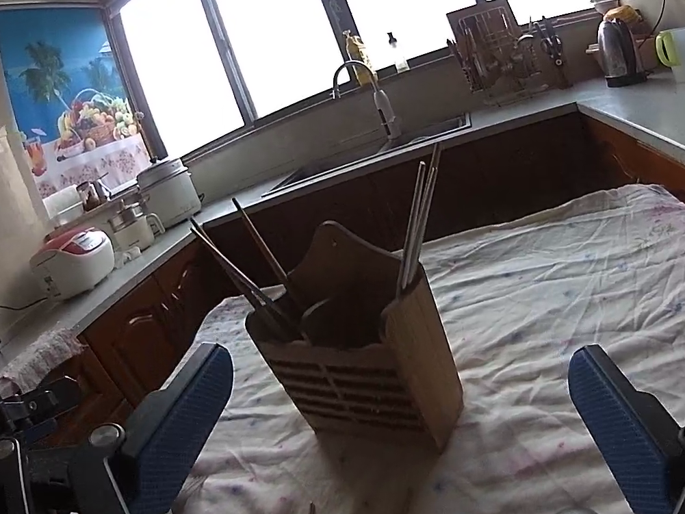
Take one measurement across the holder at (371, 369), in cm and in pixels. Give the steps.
Physical size ≈ 18.2 cm
Edges: (278, 301), (462, 397)
Apparent size = √((462 − 278)² + (397 − 301)²) = 208 px
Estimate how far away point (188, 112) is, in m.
2.19
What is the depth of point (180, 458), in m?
0.08
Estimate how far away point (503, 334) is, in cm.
41.8
